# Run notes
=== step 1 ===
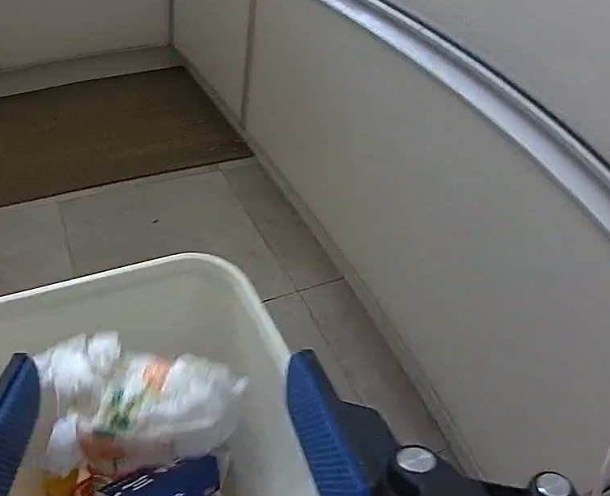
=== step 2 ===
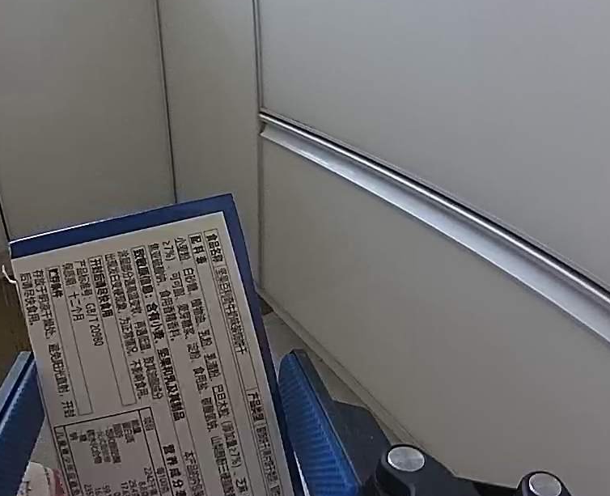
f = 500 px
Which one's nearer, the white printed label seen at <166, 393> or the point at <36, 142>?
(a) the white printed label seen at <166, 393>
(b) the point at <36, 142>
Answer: (a) the white printed label seen at <166, 393>
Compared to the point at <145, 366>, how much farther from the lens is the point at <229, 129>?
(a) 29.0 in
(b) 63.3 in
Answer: (a) 29.0 in
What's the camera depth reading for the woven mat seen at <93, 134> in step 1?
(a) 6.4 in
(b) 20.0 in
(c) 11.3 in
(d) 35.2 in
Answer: (d) 35.2 in
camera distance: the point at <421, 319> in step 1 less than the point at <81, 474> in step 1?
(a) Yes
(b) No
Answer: (b) No
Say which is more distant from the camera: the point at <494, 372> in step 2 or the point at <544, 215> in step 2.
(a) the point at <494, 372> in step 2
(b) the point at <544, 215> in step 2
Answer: (a) the point at <494, 372> in step 2
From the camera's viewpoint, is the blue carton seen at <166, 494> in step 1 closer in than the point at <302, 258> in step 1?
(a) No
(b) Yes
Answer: (b) Yes
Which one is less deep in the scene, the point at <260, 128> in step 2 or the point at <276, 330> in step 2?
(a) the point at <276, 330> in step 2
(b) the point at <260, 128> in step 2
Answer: (b) the point at <260, 128> in step 2
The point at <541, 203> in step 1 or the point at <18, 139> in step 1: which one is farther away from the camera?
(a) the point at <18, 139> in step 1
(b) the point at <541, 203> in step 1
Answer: (a) the point at <18, 139> in step 1
